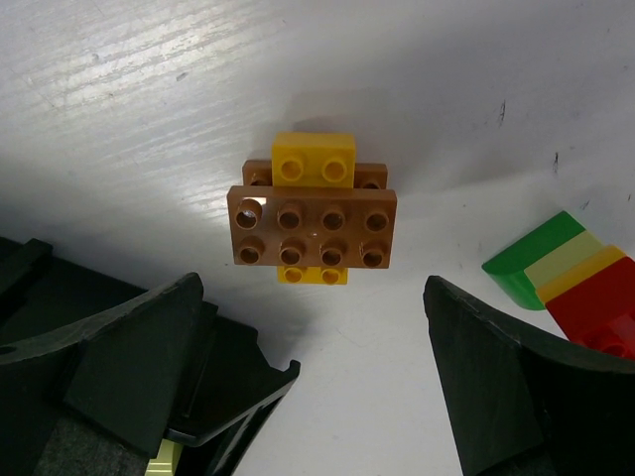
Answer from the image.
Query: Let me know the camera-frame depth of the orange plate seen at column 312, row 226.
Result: 148 millimetres.
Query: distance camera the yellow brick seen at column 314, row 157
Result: 145 millimetres.
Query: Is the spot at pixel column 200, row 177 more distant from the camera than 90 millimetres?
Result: Yes.
